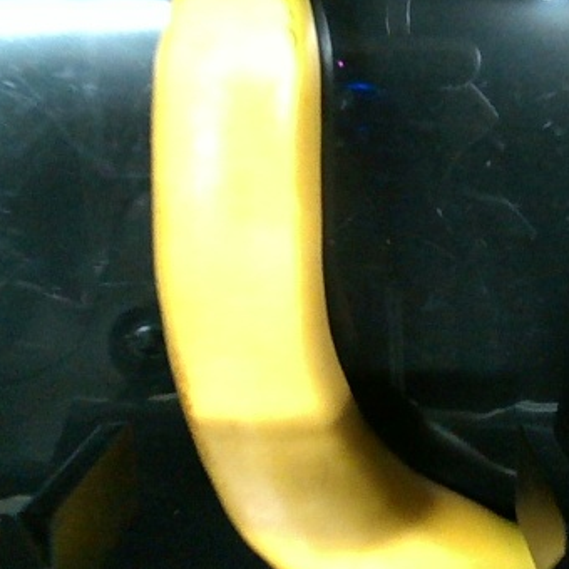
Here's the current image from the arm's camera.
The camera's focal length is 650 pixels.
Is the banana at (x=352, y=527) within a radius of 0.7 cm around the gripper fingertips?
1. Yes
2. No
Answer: 2. No
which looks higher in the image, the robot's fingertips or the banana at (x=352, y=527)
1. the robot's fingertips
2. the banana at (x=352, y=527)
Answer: 1. the robot's fingertips
